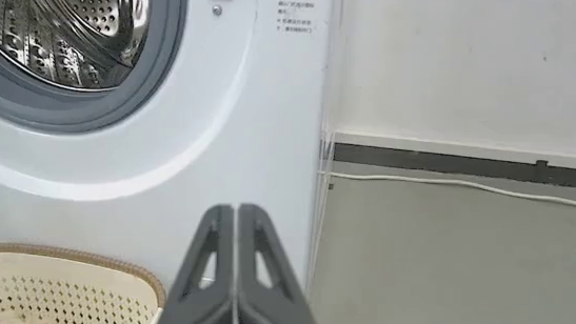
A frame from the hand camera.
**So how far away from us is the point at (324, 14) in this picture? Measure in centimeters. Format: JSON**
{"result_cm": 43.0}

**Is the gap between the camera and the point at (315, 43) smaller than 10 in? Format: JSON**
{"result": false}

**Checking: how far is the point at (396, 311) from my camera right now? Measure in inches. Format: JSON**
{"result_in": 30.8}

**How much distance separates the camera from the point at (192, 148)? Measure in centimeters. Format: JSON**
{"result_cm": 52.9}

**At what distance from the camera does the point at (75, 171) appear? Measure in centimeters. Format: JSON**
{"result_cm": 58.0}

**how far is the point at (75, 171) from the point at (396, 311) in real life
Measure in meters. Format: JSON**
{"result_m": 0.502}

